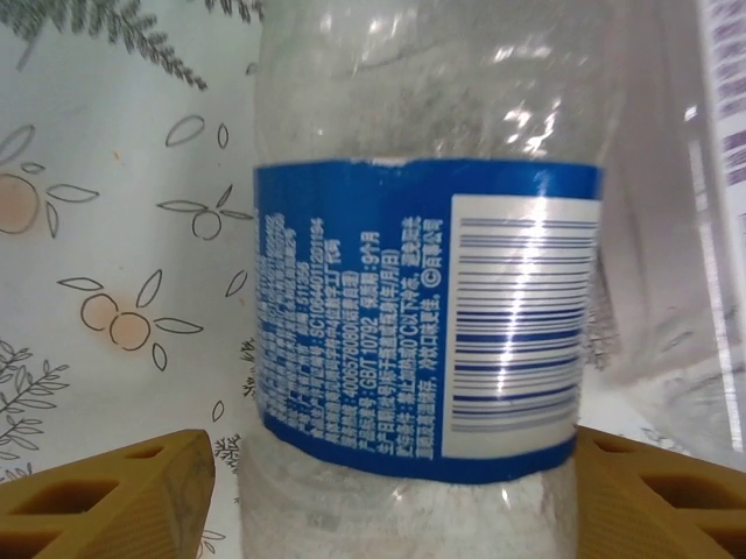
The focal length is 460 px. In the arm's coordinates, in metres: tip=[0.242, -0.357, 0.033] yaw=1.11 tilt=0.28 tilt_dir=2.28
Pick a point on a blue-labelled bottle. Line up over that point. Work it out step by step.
Blue-labelled bottle: pixel (420, 315)
Spot straight below the gripper: (377, 450)
Error right in the image ≈ 0.003 m
Error up in the image ≈ 0.037 m
Image right, in the arm's axes = (cos(yaw), sin(yaw)) = (cos(1.11), sin(1.11)) = (0.445, 0.896)
Image up, in the arm's axes = (-sin(yaw), cos(yaw)) = (-0.896, 0.445)
Move = error right × image right + error up × image up = 0.003 × (0.445, 0.896) + 0.037 × (-0.896, 0.445) = (-0.032, 0.019) m
Target = tip + move = (0.242, -0.357) + (-0.032, 0.019) = (0.210, -0.338) m
Distance to move = √((-0.032)² + 0.019²) = 0.037 m
Lined up already (within 0.02 m)? 0.037 ≥ 0.02, so no
